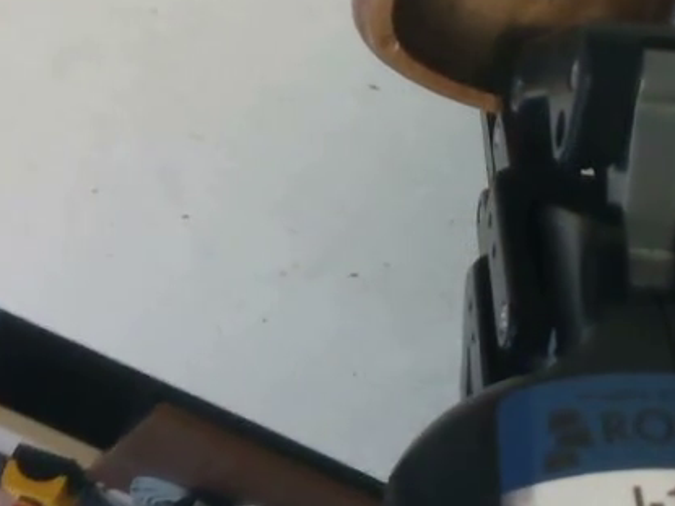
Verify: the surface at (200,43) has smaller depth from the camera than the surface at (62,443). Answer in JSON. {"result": true}
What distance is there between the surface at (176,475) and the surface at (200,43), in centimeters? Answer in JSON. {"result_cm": 78.9}
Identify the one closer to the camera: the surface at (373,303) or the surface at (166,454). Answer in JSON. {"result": "surface at (373,303)"}
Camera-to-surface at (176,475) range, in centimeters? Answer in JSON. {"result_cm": 108.9}
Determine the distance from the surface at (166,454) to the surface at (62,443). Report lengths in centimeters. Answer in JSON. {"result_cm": 29.4}
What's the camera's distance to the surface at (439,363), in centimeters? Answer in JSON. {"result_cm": 55.0}
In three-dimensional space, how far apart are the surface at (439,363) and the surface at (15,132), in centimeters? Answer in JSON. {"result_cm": 25.1}
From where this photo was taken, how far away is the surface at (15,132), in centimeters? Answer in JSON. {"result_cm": 48.9}
